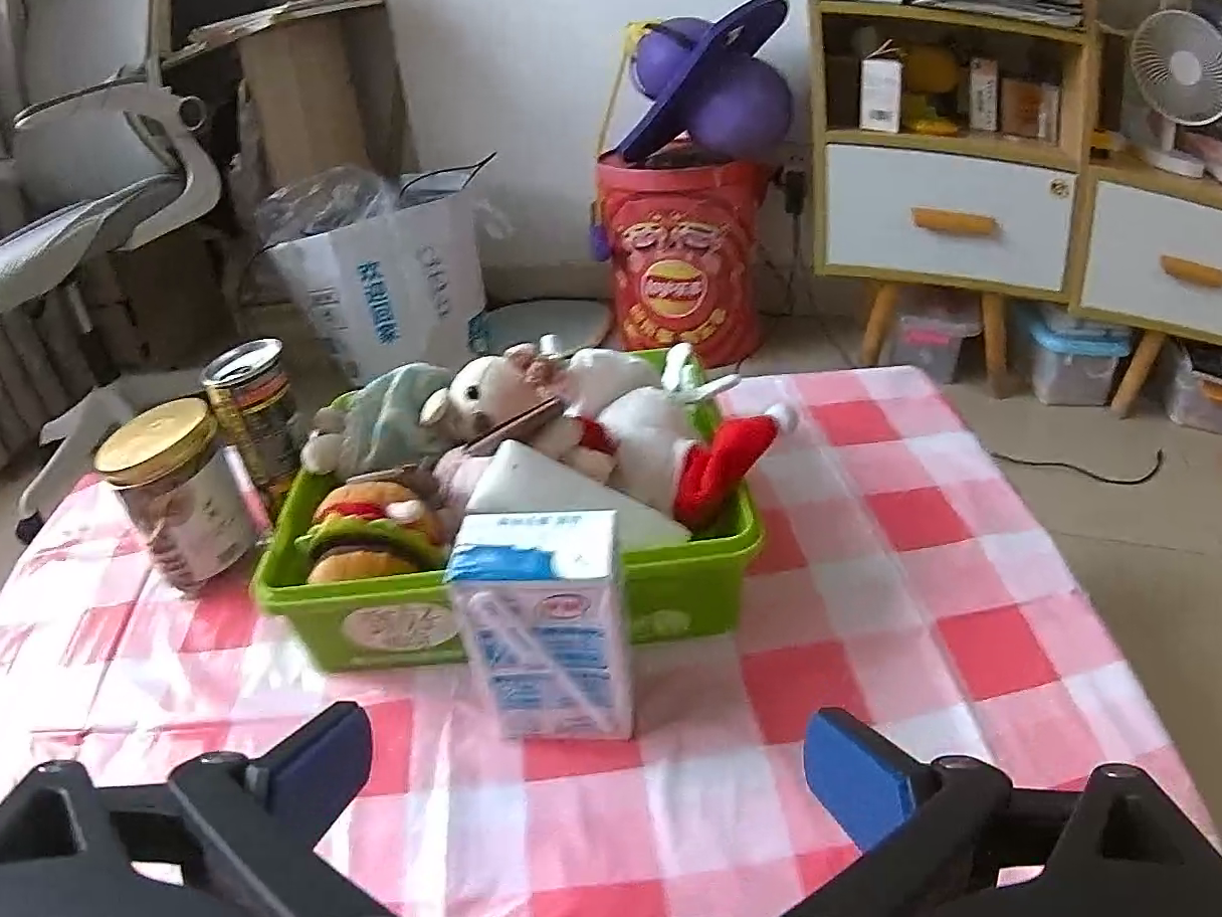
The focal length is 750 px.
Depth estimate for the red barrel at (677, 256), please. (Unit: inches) Roughly 42.9 inches.
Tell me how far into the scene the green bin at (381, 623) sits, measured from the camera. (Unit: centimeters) Around 36.3 centimeters.
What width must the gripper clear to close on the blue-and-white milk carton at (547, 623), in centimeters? My estimate is 6.5 centimeters.
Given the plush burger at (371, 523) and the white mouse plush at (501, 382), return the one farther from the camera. That would be the white mouse plush.
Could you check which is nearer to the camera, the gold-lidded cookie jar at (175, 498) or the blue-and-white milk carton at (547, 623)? Looks like the blue-and-white milk carton.
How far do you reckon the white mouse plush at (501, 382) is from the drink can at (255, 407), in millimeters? approx 153 millimeters
